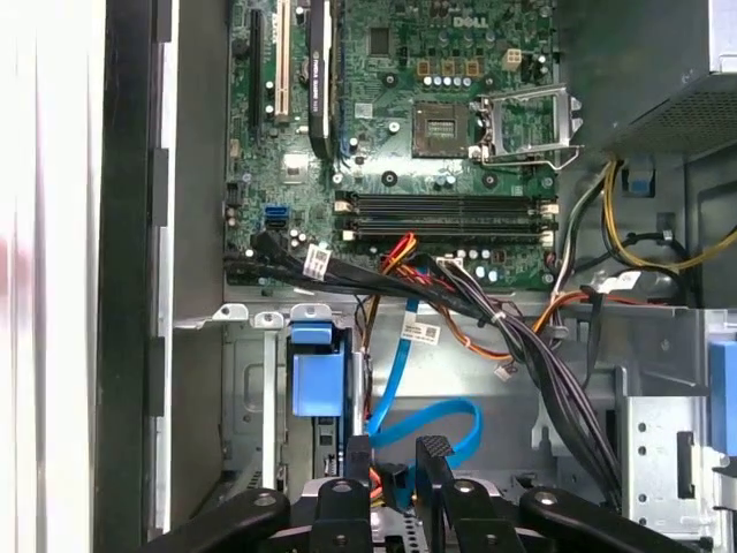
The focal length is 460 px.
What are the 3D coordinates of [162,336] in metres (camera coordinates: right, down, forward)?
(-0.082, 0.022, 0.184)

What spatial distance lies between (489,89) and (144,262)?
28.2cm

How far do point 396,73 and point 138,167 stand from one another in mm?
230

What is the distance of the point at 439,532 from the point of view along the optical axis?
108mm

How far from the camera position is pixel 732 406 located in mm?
185

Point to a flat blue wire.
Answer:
(426, 419)

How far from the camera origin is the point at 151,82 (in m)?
0.18

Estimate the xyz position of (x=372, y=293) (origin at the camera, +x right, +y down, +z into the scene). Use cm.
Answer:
(0.4, 0.7, 27.6)

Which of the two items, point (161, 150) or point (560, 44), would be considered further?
point (560, 44)

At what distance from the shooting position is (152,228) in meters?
0.18

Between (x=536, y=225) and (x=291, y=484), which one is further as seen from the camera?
(x=536, y=225)

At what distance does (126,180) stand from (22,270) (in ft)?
0.81

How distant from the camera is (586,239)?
352 mm

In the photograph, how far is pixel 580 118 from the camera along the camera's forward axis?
1.038 feet

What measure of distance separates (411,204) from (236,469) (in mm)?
237

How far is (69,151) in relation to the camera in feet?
1.16

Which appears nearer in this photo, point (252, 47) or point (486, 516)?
point (486, 516)

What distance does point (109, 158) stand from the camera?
17.9 centimetres
